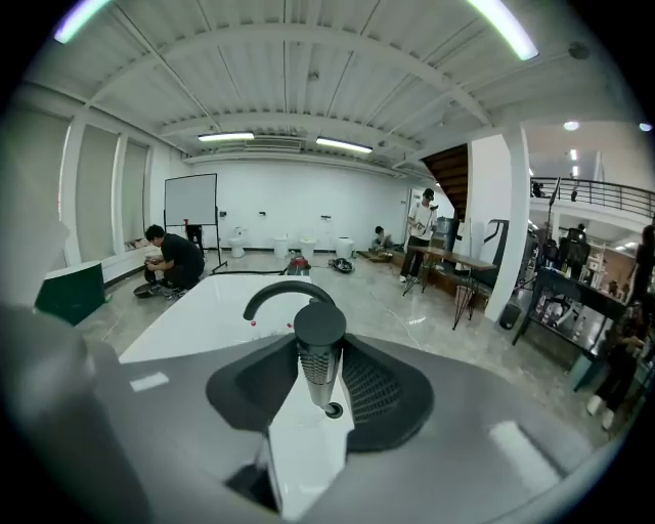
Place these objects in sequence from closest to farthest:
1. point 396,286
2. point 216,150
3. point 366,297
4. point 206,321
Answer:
point 206,321
point 366,297
point 396,286
point 216,150

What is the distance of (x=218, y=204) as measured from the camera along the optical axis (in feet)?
12.42

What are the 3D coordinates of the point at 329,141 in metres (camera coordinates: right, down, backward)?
(0.074, -2.325, -2.667)

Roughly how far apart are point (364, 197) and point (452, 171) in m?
2.54

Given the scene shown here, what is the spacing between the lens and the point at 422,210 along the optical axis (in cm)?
239.7

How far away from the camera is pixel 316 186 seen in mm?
4212

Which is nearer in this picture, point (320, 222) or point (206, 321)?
point (206, 321)

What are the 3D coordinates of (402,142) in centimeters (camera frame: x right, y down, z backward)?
(167.5, -249.9, -268.9)

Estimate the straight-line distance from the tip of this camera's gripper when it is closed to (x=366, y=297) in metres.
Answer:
2.19

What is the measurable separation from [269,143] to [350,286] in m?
3.58

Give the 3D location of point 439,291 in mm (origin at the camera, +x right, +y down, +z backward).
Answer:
(2030, 591, -2357)

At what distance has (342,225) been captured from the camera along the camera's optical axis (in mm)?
4650

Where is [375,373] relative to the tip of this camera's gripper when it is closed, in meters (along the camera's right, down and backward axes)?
(0.032, 0.005, 0.041)

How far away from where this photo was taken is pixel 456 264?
2363 mm

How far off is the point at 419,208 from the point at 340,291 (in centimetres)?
199.8

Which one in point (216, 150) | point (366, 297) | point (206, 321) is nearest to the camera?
point (206, 321)

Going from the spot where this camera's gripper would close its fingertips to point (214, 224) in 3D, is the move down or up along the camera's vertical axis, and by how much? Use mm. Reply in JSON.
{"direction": "up", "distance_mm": 662}

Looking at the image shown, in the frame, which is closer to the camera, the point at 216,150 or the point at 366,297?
the point at 366,297

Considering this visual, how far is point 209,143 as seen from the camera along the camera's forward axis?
9.486ft

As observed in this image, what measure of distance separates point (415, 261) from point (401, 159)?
2.81 m

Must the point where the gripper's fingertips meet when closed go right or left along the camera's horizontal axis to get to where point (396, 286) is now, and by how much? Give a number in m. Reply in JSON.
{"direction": "right", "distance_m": 1.257}

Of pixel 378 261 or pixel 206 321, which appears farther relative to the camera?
pixel 378 261

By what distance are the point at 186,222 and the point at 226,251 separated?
180.0 centimetres

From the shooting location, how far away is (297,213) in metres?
4.32

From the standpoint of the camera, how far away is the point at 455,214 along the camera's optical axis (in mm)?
3788

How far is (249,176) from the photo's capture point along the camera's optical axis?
3.77 meters

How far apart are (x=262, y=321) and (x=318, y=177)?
165.26 inches
